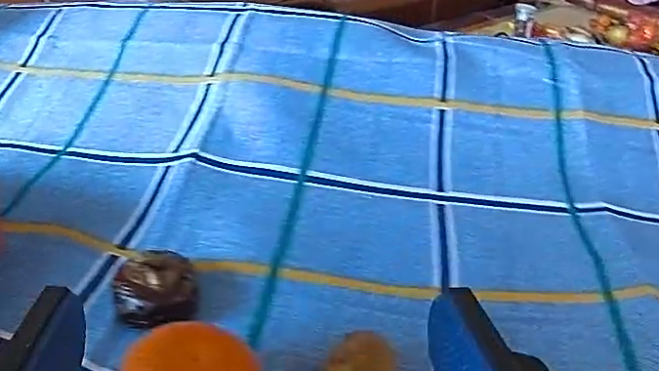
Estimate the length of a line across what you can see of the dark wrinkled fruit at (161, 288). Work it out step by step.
Real size ≈ 3.6 cm
Edges: (111, 288), (198, 288)
Size in the image = 198 − 111 = 87 px
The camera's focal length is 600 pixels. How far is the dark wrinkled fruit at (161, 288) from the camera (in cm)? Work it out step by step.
Depth = focal length × real size ÷ size in the image = 600 × 3.6 ÷ 87 = 24.8 cm
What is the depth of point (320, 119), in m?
0.371
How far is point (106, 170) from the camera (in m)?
0.352
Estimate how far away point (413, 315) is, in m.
0.243
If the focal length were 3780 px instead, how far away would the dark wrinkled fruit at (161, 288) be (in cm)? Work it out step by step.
Depth = focal length × real size ÷ size in the image = 3780 × 3.6 ÷ 87 = 156.4 cm
